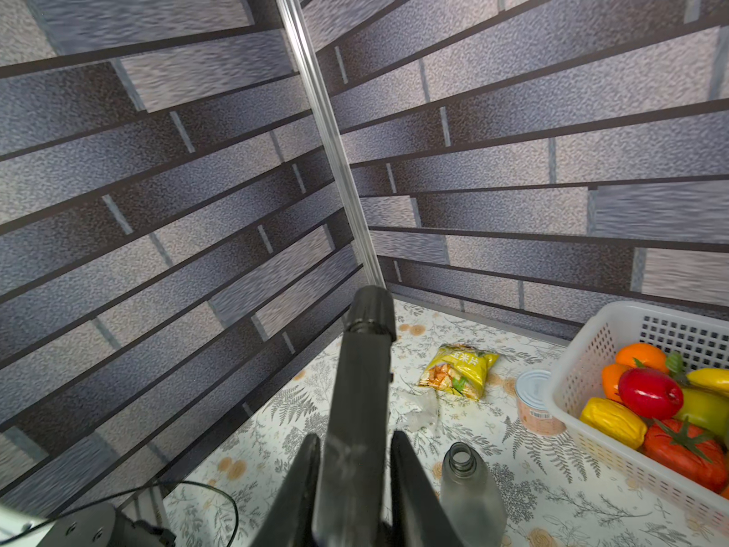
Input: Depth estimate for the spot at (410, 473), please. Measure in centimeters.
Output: Around 7.6cm.
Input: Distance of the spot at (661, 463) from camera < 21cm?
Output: no
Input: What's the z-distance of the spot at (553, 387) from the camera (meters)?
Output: Close to 0.450m.
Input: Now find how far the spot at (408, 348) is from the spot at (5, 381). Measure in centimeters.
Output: About 74.2cm apart.
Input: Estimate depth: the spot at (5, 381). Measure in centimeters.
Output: Roughly 46.6cm.
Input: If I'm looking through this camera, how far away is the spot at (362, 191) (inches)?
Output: About 34.1in.
